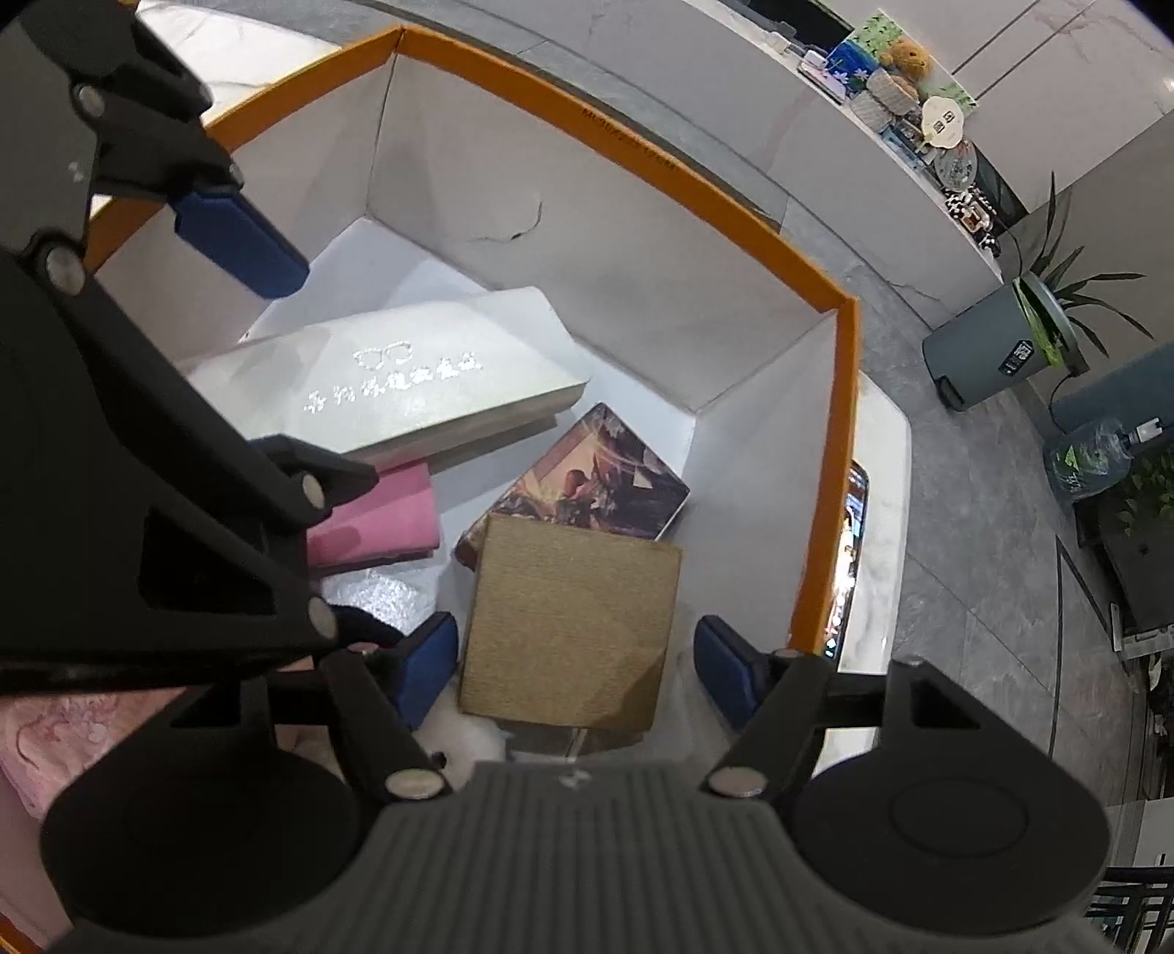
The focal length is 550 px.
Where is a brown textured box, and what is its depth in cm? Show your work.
Location: (572, 610)
Edge pixels: (553, 724), (586, 530)
Apparent span = sqrt((586 - 553)^2 + (724 - 530)^2) = 197 px
Real span ≈ 4.9 cm
Depth = focal length * real span / apparent span = 550 * 4.9 / 197 = 13.7 cm
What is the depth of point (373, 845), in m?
0.044
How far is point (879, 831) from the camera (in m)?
0.045
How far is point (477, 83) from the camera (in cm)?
16.1
